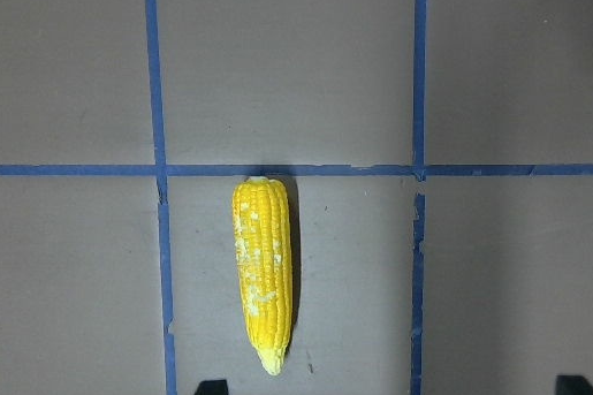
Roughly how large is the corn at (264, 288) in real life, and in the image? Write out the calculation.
Real size: about 18.3 cm
Endpoints: (258, 177), (270, 375)
Apparent size = sqrt((270 - 258)^2 + (375 - 177)^2) = 198 px
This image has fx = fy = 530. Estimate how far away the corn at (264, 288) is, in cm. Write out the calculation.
Distance from the camera = focal length * real size / apparent size = 530 * 18.3 / 198 = 49.0 cm
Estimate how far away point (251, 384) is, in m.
0.52
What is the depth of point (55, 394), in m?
0.53
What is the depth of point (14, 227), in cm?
50.3
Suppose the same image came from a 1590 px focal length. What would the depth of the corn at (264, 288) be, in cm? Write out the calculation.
Distance from the camera = focal length * real size / apparent size = 1590 * 18.3 / 198 = 147.0 cm
